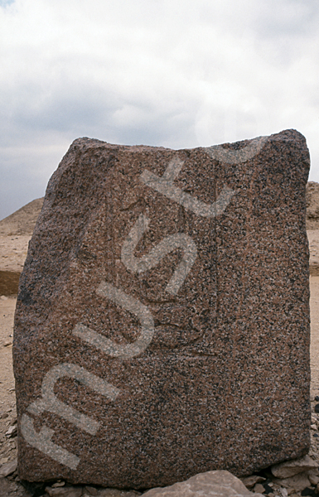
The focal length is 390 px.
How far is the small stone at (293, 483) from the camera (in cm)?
179.9
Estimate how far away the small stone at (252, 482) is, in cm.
180.2
